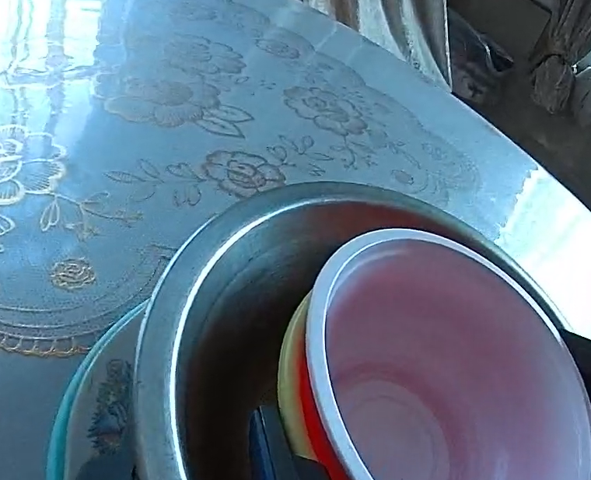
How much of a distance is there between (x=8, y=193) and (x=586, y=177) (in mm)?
2234

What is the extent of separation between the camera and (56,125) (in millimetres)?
287

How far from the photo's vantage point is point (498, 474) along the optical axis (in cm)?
15.2

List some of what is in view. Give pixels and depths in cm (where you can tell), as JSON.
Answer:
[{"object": "steel bowl", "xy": [208, 310], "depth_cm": 12.5}, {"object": "yellow bowl", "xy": [293, 363], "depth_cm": 11.3}, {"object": "teal plate", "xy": [68, 411]}, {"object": "flower-patterned white plate", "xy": [114, 395], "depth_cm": 13.0}]

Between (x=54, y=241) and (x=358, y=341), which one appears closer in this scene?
(x=358, y=341)

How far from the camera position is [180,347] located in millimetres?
107

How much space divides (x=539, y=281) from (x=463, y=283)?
9.99 inches

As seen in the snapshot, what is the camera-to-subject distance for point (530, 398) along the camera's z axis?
0.159 meters

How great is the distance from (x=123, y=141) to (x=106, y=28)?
23.0 centimetres

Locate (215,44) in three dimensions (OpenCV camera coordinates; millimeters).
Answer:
(-80, -215, 487)

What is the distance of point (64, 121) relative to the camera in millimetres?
293

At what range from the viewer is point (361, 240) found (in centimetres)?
14.7

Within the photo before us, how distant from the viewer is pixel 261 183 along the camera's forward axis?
0.314 metres

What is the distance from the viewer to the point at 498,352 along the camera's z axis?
0.168 metres

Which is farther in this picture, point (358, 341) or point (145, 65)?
point (145, 65)

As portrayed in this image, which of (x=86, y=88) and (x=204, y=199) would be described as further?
(x=86, y=88)

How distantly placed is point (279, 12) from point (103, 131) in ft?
1.624

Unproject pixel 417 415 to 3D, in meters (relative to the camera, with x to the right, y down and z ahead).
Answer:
(0.048, 0.065, 0.170)
